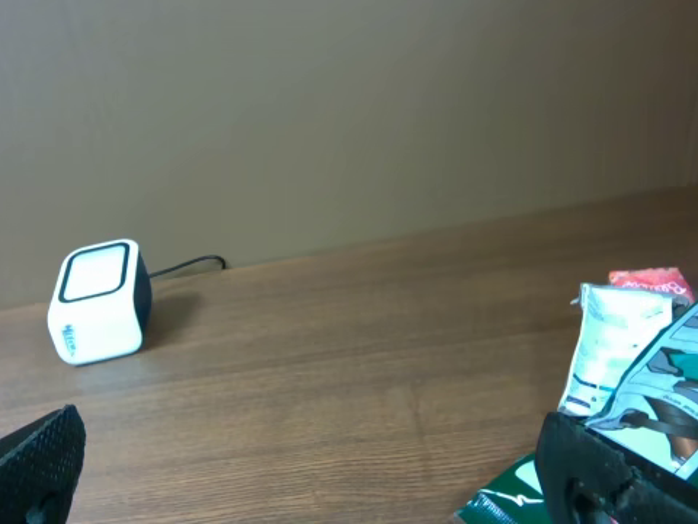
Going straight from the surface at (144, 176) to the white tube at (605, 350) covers 51.6 cm.
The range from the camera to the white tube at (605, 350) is 34.8 cm.
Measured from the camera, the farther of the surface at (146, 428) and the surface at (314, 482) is the surface at (146, 428).
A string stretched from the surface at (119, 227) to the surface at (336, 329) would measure 33.2 cm.
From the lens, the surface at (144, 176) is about 56.7 cm away.
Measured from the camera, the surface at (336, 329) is 46.6 cm away.
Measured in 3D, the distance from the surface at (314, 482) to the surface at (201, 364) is 18.5 cm.
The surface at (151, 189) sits 57.6 cm from the camera.
